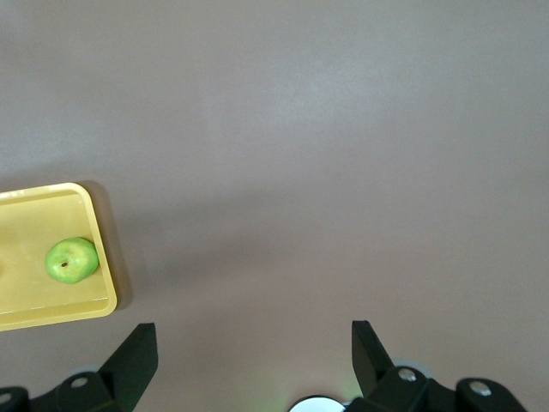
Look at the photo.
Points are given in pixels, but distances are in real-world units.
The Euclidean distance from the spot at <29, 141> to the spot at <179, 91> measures 29.4 cm.
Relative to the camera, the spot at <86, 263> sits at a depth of 58.2 cm.
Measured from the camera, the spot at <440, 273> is 64.5 cm away.
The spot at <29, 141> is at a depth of 60.1 cm.
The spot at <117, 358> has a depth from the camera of 11.8 cm.
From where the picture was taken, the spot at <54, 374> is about 69.8 cm away.
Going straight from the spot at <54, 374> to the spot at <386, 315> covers 70.7 cm.
